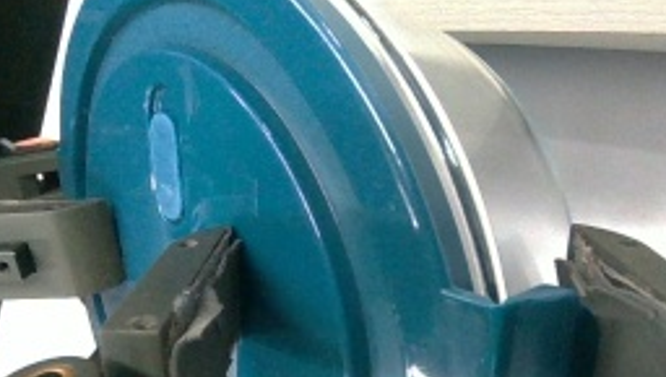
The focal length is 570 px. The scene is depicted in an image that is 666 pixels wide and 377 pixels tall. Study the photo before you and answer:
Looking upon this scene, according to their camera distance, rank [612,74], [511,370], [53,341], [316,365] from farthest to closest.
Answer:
[53,341], [612,74], [316,365], [511,370]

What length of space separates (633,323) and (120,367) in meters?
0.06

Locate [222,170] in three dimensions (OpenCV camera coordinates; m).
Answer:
(-0.019, -0.003, 0.097)

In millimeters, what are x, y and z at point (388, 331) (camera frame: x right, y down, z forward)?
(7, 19, 72)

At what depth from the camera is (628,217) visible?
0.14 metres

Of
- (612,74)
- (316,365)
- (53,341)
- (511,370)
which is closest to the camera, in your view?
(511,370)

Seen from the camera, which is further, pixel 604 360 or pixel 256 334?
pixel 256 334

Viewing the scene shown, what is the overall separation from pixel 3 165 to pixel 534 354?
191 mm

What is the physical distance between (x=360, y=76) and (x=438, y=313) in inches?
1.19

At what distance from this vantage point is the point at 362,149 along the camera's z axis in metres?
0.07

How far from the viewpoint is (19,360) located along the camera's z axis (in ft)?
1.34

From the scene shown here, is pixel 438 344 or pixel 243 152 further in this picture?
pixel 243 152

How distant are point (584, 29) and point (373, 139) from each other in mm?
94

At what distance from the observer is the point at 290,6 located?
7.8 centimetres

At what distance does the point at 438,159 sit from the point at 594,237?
1.43 inches

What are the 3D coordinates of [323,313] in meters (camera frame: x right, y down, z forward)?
(-0.001, 0.018, 0.080)

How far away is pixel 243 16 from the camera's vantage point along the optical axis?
0.09 metres

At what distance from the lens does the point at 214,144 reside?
3.84 inches

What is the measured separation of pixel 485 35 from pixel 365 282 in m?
0.11

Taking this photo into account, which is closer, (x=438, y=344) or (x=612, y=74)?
(x=438, y=344)

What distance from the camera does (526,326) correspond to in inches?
2.41

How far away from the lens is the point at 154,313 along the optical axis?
0.221 ft

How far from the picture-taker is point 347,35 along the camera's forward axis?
75mm
